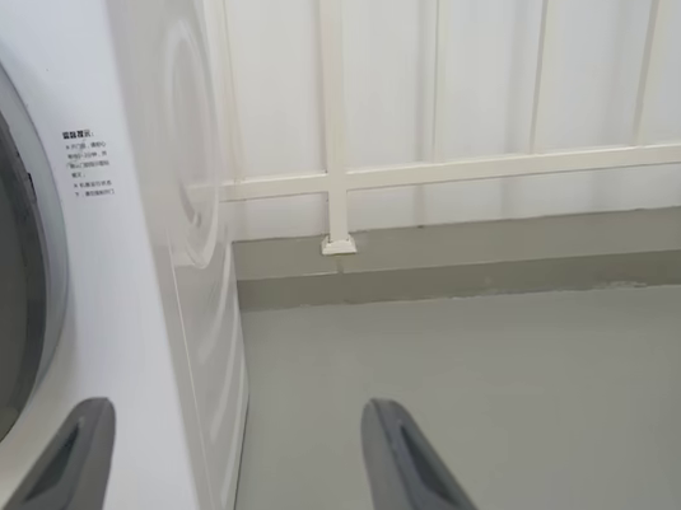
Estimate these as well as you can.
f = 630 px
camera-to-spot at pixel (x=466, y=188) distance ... 1184mm
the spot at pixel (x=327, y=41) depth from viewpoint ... 1004mm
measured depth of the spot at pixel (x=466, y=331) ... 1017mm
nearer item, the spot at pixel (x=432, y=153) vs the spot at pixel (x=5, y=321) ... the spot at pixel (x=5, y=321)
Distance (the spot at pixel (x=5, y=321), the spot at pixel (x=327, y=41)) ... 750mm
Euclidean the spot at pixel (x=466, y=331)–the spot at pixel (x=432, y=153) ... 311mm
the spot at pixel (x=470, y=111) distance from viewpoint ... 1119mm
